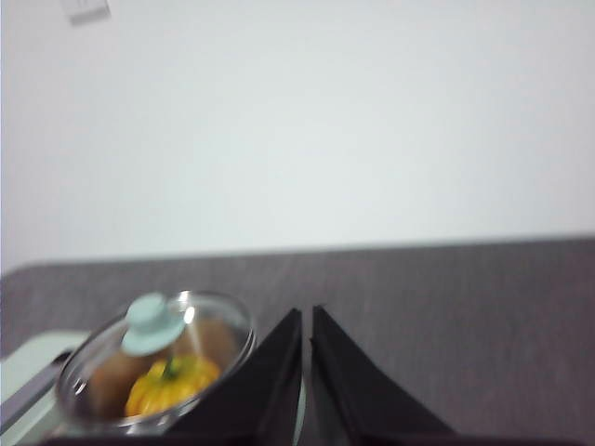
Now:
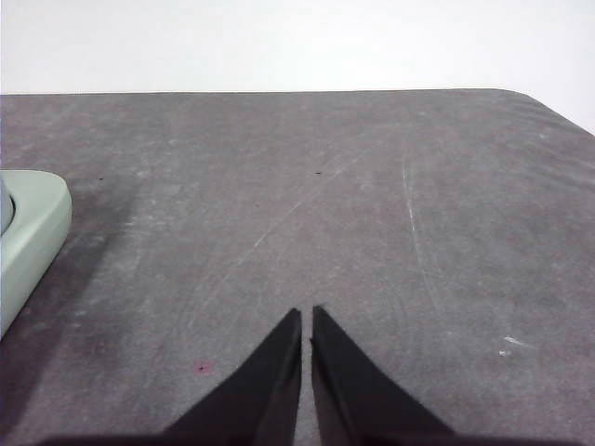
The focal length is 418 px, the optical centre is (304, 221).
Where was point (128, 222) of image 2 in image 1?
hidden
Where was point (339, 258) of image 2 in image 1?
out of view
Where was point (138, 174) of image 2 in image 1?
hidden
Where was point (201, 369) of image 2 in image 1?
out of view
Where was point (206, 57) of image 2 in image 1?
[390, 217]
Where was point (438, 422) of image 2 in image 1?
on the gripper
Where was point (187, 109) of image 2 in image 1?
[375, 266]
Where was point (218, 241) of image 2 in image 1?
hidden
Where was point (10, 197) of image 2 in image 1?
hidden
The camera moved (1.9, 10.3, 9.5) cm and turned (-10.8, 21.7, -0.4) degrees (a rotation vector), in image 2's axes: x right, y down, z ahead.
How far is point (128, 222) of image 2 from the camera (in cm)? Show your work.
In image 1: hidden, so can't triangulate
Estimated depth ≈ 36.8 cm
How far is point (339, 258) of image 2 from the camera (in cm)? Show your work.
In image 1: out of view, so can't triangulate
Estimated depth ≈ 33.3 cm
